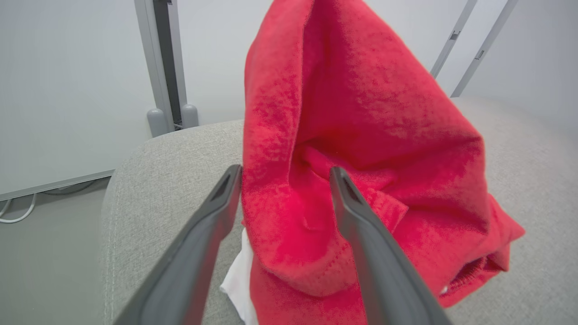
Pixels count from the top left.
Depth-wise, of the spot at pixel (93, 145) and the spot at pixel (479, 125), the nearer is the spot at pixel (479, 125).
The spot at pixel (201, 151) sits 286 mm from the camera.
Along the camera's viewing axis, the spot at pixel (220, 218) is 77 mm out.
